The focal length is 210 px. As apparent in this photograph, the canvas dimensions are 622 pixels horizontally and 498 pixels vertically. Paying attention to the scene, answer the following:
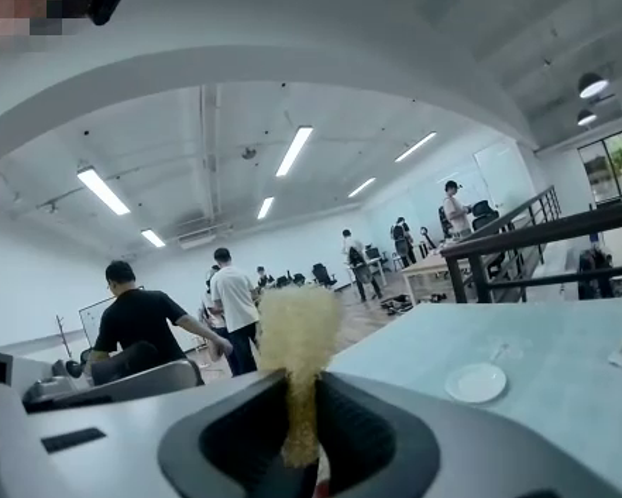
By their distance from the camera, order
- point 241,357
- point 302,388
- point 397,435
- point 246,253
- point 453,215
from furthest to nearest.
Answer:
point 246,253
point 453,215
point 241,357
point 302,388
point 397,435

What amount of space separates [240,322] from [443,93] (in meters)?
2.947

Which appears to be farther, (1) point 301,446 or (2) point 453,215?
(2) point 453,215

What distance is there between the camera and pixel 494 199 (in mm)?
3626

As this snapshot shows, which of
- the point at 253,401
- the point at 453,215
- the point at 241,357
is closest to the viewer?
the point at 253,401

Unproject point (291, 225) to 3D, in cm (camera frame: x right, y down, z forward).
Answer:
(-48.7, -59.5, 522.4)

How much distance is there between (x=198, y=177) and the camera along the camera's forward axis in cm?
334.4

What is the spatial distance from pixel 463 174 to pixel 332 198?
125.56 inches

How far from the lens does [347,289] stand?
5.251m

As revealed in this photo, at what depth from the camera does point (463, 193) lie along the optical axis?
13.414 feet

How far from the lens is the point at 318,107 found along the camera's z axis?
3.040 meters

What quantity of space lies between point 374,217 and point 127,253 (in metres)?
6.135

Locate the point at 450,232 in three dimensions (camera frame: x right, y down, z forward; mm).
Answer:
(2269, -308, 3124)

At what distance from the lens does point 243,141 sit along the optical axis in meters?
3.138

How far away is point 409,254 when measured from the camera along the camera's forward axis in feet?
13.986

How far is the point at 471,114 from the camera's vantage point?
1849 millimetres

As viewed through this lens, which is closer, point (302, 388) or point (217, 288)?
point (302, 388)

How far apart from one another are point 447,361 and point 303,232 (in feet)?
15.898

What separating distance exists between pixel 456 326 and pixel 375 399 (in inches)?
33.31

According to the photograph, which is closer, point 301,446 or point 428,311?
point 301,446

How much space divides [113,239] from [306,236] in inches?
172.51

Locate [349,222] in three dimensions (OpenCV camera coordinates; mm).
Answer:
(1006, -718, 5597)

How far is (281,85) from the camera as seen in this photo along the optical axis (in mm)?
2413
